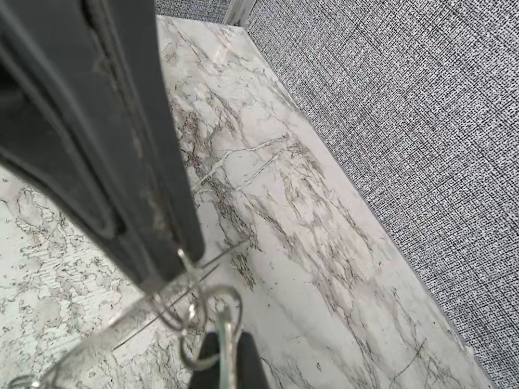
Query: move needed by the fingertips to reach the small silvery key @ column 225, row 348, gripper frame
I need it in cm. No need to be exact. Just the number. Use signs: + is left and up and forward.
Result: 0, 1, -1
